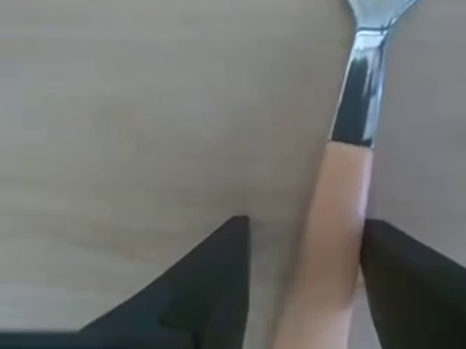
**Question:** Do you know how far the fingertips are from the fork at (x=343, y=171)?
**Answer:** I estimate 1.9 cm.

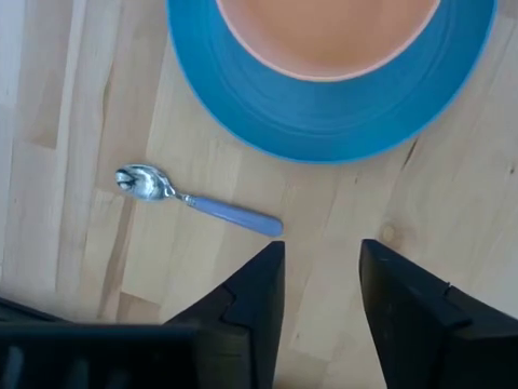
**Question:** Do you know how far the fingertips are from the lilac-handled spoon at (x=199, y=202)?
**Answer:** I estimate 25.2 cm.

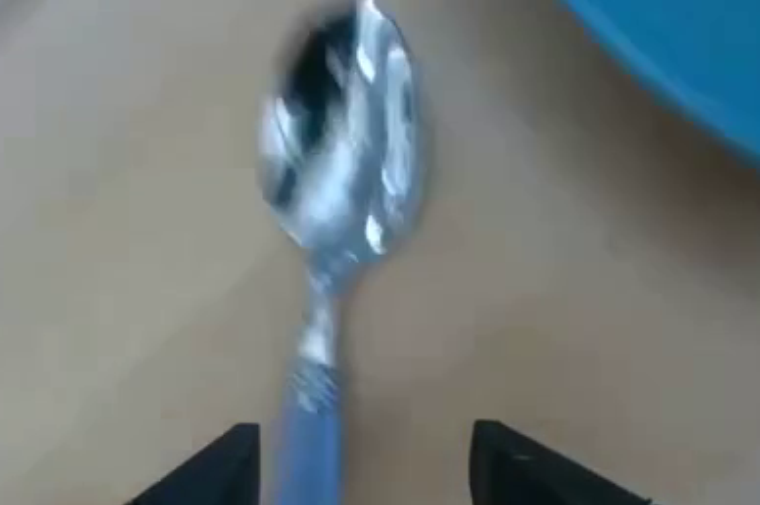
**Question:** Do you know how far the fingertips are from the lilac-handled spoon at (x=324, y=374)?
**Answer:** I estimate 3.3 cm.

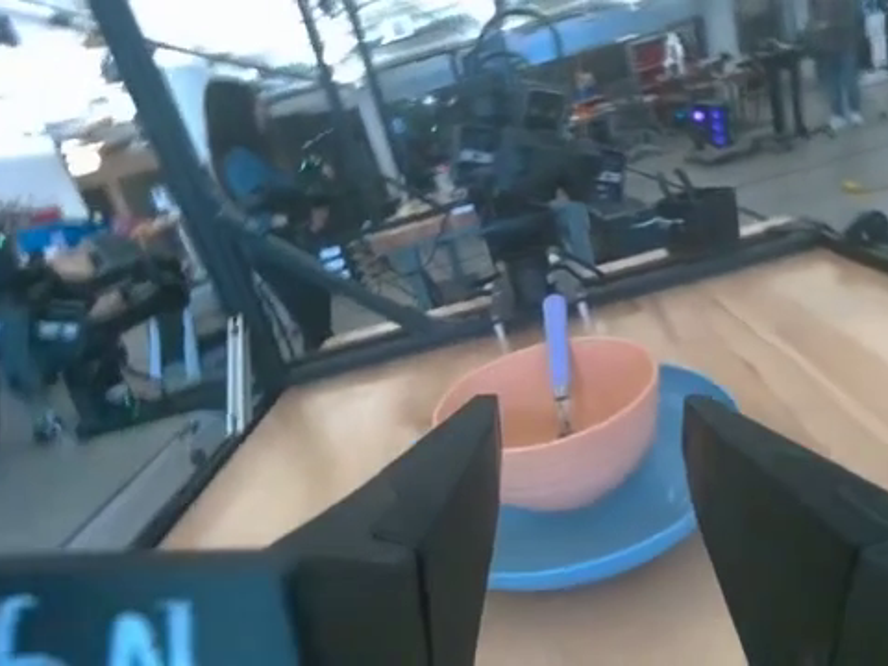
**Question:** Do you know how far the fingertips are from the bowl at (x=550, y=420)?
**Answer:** I estimate 35.4 cm.

